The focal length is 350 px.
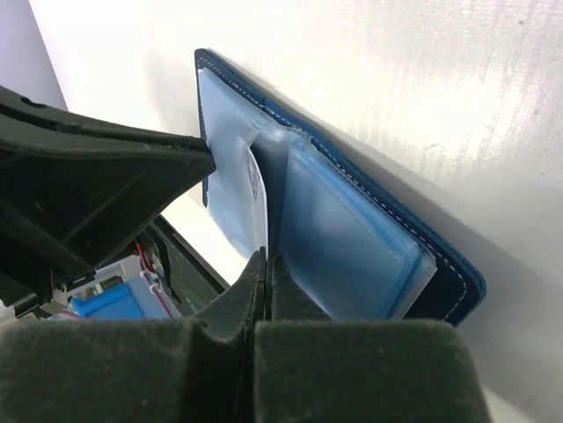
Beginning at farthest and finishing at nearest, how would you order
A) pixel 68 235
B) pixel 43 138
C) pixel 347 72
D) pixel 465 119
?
pixel 68 235
pixel 43 138
pixel 347 72
pixel 465 119

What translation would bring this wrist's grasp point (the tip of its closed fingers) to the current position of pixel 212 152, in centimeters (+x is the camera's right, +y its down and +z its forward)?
(-3.2, -5.2, 3.3)

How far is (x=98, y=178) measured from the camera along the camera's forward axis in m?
0.153

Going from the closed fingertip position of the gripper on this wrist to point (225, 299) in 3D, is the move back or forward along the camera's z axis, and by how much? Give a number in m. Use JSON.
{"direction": "back", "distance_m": 0.056}

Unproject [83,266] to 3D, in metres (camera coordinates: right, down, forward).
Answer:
(-0.094, 0.025, 0.161)

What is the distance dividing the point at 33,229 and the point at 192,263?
196 millimetres

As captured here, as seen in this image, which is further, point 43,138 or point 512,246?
point 43,138

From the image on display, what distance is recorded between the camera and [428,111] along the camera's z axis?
0.308 ft

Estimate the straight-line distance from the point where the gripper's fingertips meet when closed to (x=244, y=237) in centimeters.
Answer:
3.4

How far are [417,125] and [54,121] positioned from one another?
14.2 centimetres

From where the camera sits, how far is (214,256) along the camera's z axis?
27.0 centimetres

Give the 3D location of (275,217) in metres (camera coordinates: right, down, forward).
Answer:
(-0.003, 0.002, 0.143)

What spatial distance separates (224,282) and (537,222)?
0.236 m

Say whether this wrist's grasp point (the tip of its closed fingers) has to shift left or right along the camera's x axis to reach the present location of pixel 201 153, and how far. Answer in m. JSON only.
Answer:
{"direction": "left", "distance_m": 0.037}

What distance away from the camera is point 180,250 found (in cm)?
34.3

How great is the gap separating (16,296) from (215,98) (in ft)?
0.388

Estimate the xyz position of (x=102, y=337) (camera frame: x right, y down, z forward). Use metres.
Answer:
(-0.018, 0.012, 0.033)

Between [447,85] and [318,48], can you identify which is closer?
[447,85]

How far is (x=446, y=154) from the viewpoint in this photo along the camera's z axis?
95mm

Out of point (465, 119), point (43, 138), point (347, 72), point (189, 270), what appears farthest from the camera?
point (189, 270)

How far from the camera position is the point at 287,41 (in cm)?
12.6

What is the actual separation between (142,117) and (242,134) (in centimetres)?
17.2

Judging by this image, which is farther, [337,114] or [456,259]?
[337,114]

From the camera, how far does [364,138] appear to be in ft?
0.376

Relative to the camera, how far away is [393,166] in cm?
10.9

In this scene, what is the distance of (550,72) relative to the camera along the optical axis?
7.1cm

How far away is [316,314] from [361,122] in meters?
0.065
